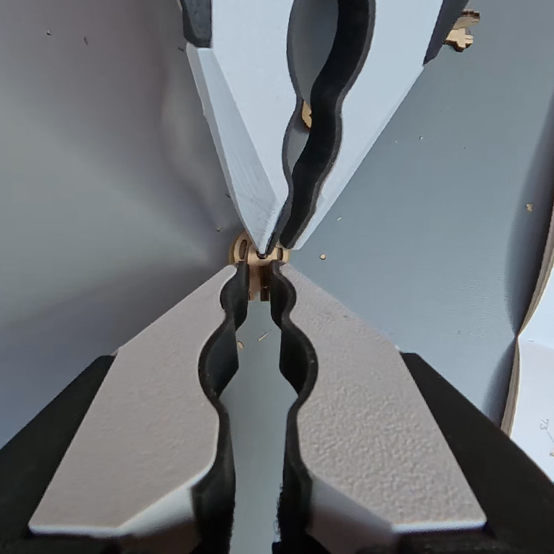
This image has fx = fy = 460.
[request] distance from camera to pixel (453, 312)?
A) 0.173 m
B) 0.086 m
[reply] A)
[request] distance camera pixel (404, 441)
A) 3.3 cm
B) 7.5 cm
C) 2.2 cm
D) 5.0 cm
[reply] B)
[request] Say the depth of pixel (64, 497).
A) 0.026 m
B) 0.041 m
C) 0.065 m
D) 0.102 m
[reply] C)
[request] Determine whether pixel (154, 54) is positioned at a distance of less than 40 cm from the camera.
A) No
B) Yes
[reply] B)
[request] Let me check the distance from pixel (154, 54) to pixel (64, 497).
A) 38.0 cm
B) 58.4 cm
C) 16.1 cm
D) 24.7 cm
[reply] C)
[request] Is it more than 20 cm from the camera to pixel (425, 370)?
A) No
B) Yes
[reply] A)
